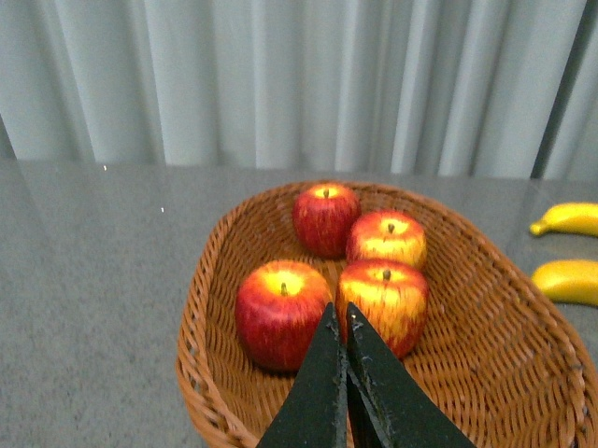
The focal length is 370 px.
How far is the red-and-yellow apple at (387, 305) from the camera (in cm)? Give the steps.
Physical size: about 6.3 cm
Edge pixels: (337, 290), (426, 318)
Size in pixels = sqrt((426 - 337)^2 + (318 - 290)^2) = 93 px
Depth = focal length * physical size / size in pixels = 370 * 6.3 / 93 = 25.1 cm
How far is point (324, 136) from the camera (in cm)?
66.9
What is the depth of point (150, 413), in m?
0.245
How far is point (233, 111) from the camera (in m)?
0.673
